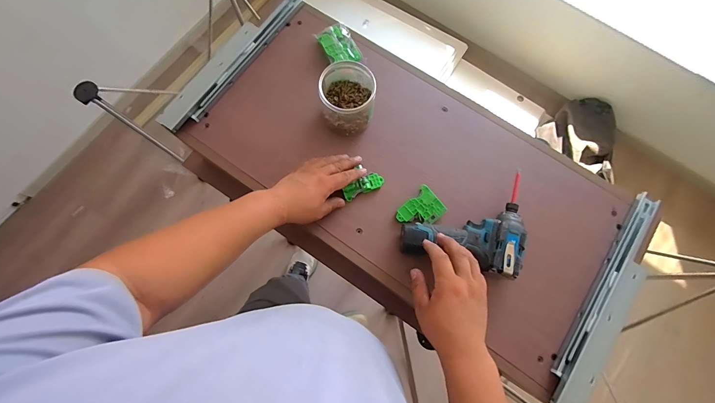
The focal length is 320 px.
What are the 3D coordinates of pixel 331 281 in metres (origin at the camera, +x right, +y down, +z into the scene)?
(-0.118, 0.358, 1.418)

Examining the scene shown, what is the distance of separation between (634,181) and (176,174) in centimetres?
247.4

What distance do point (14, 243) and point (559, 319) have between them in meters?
2.146

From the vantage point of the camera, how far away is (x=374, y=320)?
136.1 centimetres

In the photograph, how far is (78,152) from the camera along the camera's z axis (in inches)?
59.91

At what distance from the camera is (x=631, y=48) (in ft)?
6.692

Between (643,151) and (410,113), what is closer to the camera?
(410,113)

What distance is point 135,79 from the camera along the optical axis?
159.0 centimetres

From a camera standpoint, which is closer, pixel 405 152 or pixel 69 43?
pixel 405 152

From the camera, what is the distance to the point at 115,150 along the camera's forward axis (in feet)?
5.008

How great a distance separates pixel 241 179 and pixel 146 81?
143.7 centimetres

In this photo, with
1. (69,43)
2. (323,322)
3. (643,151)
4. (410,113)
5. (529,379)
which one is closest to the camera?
(323,322)

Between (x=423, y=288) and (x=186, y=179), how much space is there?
1.372 metres

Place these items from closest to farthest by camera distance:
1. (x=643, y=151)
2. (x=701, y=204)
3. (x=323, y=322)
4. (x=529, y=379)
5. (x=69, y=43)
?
(x=323, y=322) → (x=529, y=379) → (x=69, y=43) → (x=701, y=204) → (x=643, y=151)

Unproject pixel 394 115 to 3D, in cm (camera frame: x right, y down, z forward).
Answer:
(7.4, -17.6, 64.5)

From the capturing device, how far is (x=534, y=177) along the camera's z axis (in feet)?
2.275

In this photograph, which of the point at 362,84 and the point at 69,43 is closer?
the point at 362,84

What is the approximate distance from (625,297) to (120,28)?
1.921 meters

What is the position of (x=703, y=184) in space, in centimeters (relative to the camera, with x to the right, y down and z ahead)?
(171.2, -8.3, 158.8)

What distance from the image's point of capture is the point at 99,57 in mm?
1300

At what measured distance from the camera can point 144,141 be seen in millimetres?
1565

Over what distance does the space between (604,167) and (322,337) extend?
1.817m

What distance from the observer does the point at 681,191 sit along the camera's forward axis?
166.5 cm
